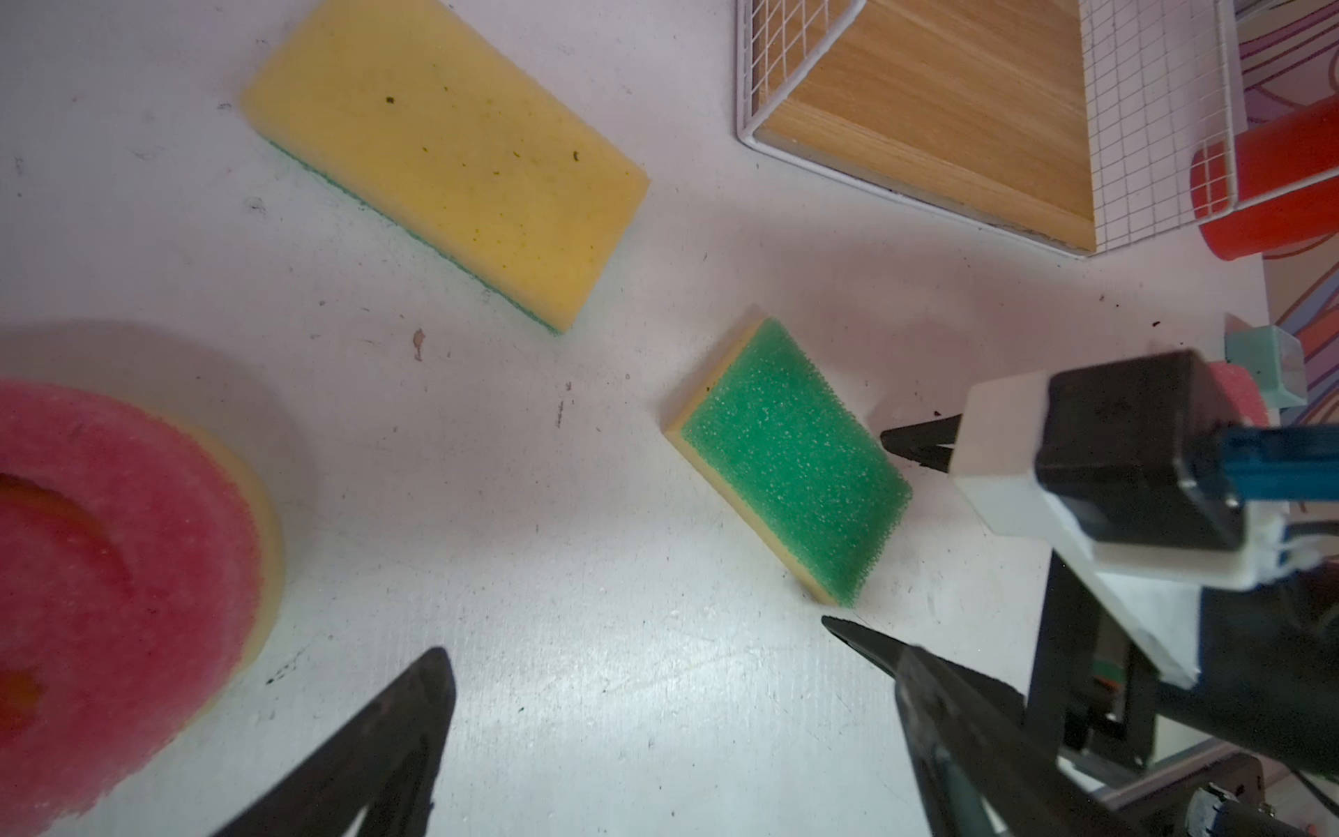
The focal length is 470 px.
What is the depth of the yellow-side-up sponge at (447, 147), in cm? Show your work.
Actual size ~ 7.0 cm
Edge pixels: (397, 223), (507, 59)
Size in pixels = sqrt((507 - 397)**2 + (223 - 59)**2) = 197 px
Distance from the camera = focal length * actual size / size in pixels = 470 * 7.0 / 197 = 16.7 cm
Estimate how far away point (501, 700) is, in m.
0.17
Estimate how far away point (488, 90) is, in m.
0.17
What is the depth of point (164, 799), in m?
0.13
